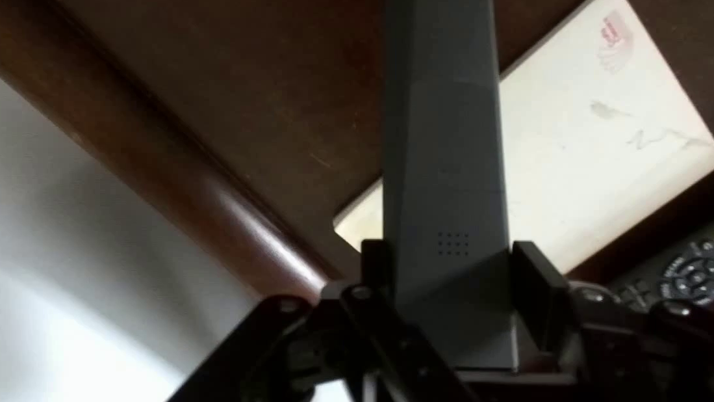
Find the distance between the spot at pixel (x=410, y=337) and the remote at (x=452, y=138).
1: 86 mm
2: 46 mm
3: 298 mm
4: 160 mm
1
Find the distance between the spot at pixel (x=372, y=233) and the spot at pixel (x=604, y=106).
1: 146 mm
2: 79 mm
3: 268 mm
1
Find the distance between the spot at pixel (x=170, y=208) and the spot at pixel (x=433, y=158).
1: 160 mm
2: 55 mm
3: 273 mm
4: 94 mm
1
Find the distance between the spot at pixel (x=607, y=15) and the spot at pixel (x=462, y=43).
1: 32 mm
2: 114 mm
3: 60 mm
4: 17 mm
2
checking depth order, the remote at (x=452, y=138) or the spot at pixel (x=604, y=106) nearer the camera?
1: the spot at pixel (x=604, y=106)
2: the remote at (x=452, y=138)
2
Say the depth of the spot at pixel (x=372, y=233).
1: 648 mm
2: 291 mm
3: 434 mm
2
Is the spot at pixel (x=462, y=43) in front of the spot at pixel (x=410, y=337), as seen from the camera?
1: No
2: Yes
1
i need the depth for the spot at pixel (x=433, y=158)
1: 88 mm
2: 163 mm
2
